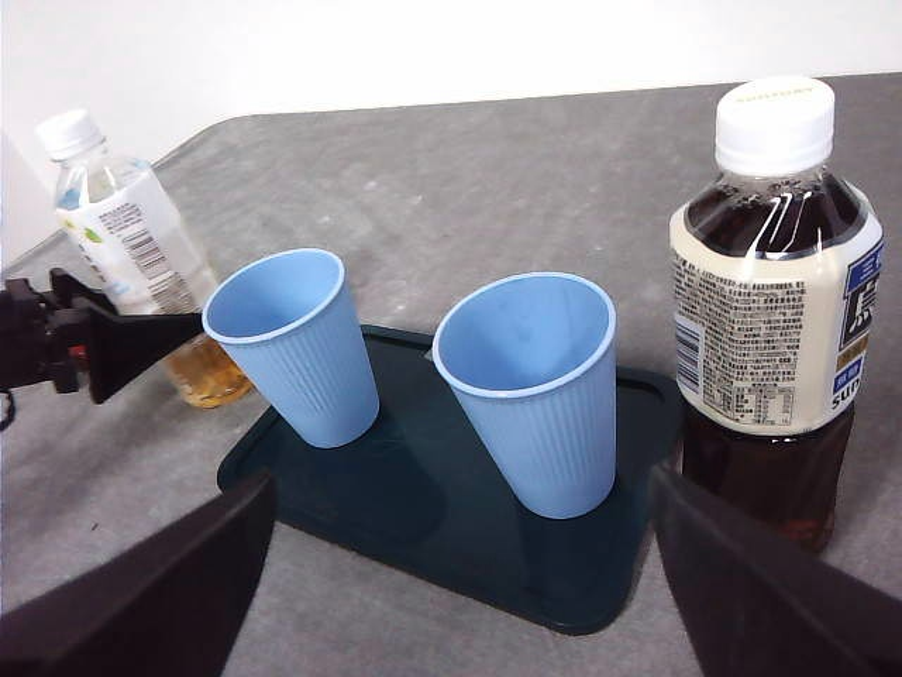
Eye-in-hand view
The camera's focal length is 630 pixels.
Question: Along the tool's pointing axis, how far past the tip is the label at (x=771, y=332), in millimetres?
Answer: Still 79 millimetres.

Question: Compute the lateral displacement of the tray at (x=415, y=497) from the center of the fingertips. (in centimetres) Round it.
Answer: 3 centimetres to the left or so.

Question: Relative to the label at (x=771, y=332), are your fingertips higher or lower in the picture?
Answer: The fingertips are lower in the picture.

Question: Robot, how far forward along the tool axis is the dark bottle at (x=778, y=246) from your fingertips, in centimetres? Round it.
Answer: I'd say 8 centimetres.

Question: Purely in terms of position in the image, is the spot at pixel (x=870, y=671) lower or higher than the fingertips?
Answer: The spot at pixel (x=870, y=671) is lower in the image.

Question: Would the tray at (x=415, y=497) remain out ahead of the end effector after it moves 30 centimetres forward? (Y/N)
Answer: N

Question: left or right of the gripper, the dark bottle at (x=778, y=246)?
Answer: Hmm, right.

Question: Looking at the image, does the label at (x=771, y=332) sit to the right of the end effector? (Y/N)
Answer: Y

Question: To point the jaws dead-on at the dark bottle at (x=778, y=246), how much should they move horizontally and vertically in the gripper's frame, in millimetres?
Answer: Move the gripper 91 millimetres to the right and 30 millimetres up.

